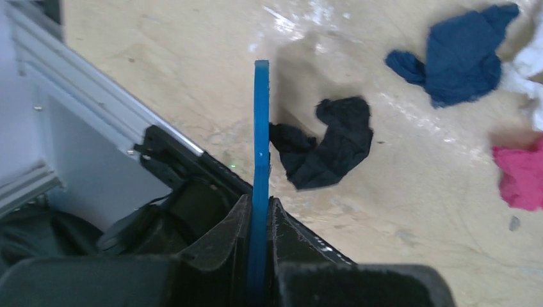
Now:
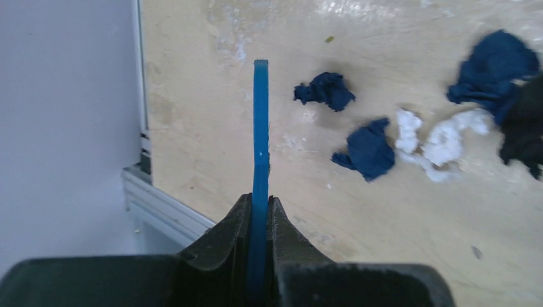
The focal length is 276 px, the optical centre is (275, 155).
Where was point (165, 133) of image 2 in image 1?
out of view
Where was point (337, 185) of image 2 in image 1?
[370, 102]
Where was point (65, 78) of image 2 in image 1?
out of view
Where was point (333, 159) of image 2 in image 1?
[388, 62]
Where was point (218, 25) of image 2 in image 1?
out of view
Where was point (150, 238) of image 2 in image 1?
[60, 121]
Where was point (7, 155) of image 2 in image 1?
out of view
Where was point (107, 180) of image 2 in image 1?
out of view
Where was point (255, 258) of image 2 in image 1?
on the gripper
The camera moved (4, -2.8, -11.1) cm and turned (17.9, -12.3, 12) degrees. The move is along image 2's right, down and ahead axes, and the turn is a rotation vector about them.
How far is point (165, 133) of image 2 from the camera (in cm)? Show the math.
Same point in image 1: out of view, so can't triangulate
Estimated depth: about 40.4 cm
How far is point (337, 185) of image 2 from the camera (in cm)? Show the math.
Same point in image 1: (370, 102)
Lens distortion: small
Without the rotation = (370, 102) rotated by (-17.9, 12.3, -12) degrees = (434, 161)
Disparity in x = 434 - 337 = 97 px
Pixels from centre = 434 - 275 = 159 px
Depth = (focal length * move right - pixels from centre * move ahead) / disparity = (276 * 4 - 159 * (-11.1)) / 97 = (1104 - (-1764.9)) / 97 = 2868.9 / 97 = 29.6 cm
